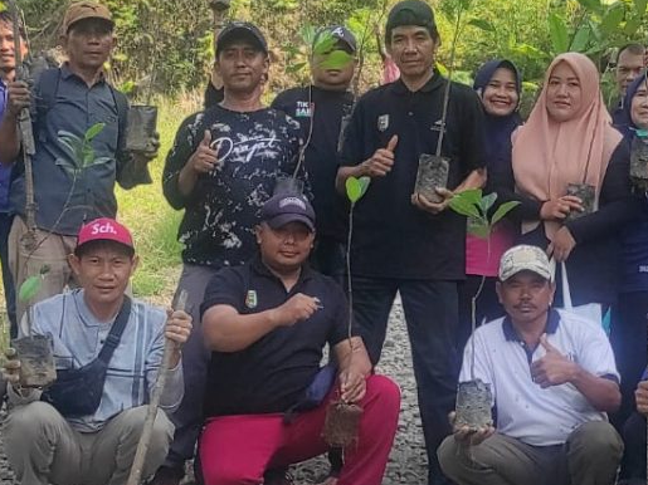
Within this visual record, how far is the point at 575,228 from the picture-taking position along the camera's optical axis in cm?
415

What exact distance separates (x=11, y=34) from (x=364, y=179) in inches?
76.1

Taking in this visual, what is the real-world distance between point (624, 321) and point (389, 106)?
4.29ft

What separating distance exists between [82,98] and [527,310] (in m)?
2.03

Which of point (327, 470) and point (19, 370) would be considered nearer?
point (19, 370)

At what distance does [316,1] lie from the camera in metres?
14.5

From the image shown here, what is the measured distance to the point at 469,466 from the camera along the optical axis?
3.93m

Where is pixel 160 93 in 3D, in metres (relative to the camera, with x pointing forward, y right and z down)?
(13.15, -1.95, -1.78)

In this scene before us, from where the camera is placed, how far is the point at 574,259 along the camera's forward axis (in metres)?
4.28

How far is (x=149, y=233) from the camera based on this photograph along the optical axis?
9184 millimetres

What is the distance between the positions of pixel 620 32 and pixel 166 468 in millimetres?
7004

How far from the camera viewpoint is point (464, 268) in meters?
4.32

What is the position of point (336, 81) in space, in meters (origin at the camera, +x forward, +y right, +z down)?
(4.65, 0.06, -0.69)

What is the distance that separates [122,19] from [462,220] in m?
9.63

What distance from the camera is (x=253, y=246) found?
434cm

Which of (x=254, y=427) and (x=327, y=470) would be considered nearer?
(x=254, y=427)

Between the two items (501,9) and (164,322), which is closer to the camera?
(164,322)

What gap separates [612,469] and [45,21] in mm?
11293

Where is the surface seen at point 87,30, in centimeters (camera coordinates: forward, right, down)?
(451, -96, -86)

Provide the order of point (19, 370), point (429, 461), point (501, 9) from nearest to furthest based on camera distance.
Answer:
point (19, 370)
point (429, 461)
point (501, 9)

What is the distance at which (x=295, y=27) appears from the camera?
46.0ft

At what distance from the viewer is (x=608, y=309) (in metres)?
4.27

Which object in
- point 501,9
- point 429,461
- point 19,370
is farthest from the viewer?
point 501,9
